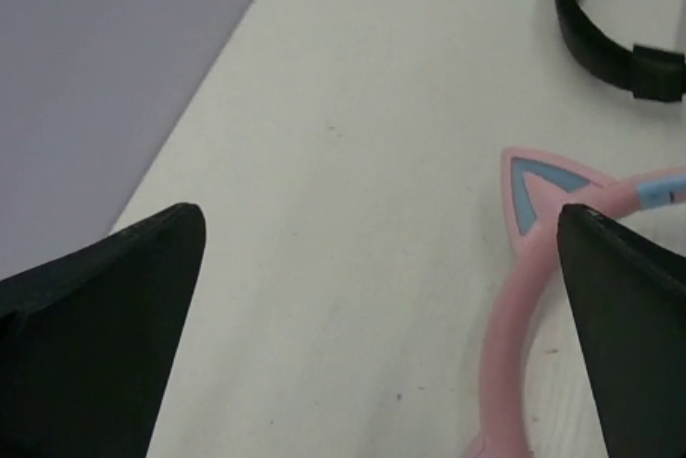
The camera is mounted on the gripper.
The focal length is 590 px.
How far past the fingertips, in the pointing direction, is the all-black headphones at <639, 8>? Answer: approx. 19.8 centimetres
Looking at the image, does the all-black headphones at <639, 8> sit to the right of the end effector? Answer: yep
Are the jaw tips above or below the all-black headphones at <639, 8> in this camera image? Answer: below
